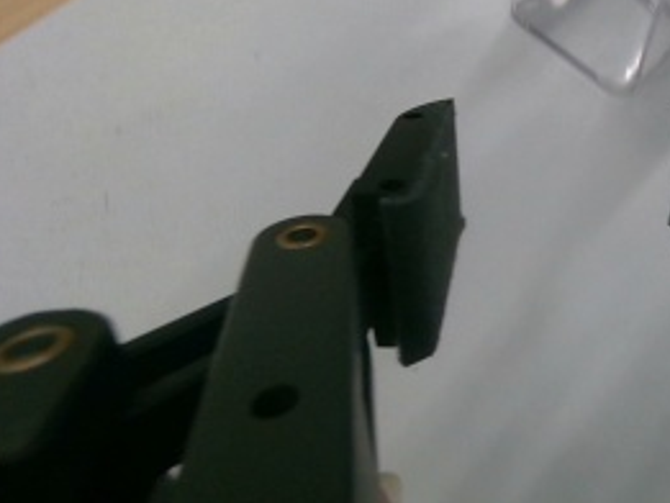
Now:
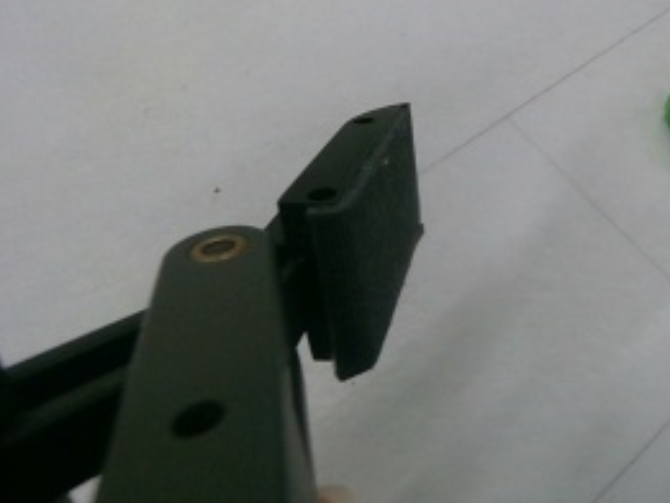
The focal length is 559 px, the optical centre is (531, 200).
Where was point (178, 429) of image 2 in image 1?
on the gripper
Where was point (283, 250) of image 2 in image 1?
on the gripper
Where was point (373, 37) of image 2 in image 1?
out of view
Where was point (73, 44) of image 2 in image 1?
out of view
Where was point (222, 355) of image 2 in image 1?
on the gripper
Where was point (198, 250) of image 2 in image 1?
on the gripper
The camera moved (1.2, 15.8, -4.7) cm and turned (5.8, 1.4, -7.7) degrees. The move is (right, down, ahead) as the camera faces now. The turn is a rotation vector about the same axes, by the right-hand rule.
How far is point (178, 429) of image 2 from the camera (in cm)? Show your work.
In image 1: it moves with the camera, so can't triangulate
Depth ≈ 5.3 cm
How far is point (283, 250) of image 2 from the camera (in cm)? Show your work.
In image 1: it moves with the camera, so can't triangulate
Depth ≈ 8.1 cm
